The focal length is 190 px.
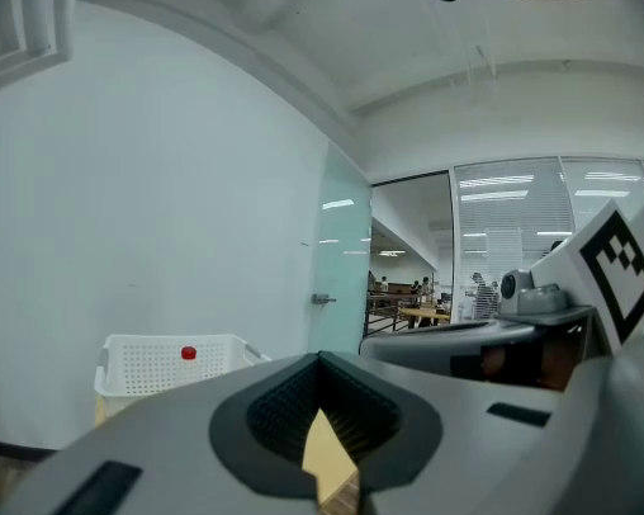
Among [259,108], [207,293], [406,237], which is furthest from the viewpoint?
[406,237]

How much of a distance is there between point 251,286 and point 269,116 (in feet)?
3.938

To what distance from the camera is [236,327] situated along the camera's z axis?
3.418 feet

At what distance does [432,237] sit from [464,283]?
263.4 centimetres

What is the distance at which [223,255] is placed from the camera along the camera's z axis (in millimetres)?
991

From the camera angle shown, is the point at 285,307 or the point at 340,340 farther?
the point at 340,340

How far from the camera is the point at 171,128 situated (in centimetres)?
71.3

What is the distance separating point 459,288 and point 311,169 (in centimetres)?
166.8

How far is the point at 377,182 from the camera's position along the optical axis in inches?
84.85

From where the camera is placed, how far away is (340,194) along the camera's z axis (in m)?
1.719

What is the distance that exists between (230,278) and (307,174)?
3.294 feet

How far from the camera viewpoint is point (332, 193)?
1.640m

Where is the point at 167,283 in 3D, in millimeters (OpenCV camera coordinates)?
(-736, 125, 764)

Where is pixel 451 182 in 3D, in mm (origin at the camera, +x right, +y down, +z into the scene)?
(1304, -756, 1640)

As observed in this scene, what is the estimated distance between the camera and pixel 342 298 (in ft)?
5.644

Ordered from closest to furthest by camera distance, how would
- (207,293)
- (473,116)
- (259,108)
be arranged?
(207,293) → (259,108) → (473,116)

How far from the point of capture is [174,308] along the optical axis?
0.783 m

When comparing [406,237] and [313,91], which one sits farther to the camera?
[406,237]

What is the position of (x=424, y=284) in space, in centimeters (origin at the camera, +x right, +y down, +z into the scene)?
(226.5, 60.5, 394.8)

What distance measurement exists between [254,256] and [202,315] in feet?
1.483

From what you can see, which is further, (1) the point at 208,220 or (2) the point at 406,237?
(2) the point at 406,237

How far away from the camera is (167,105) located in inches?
26.32

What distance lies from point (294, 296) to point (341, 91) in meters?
2.593
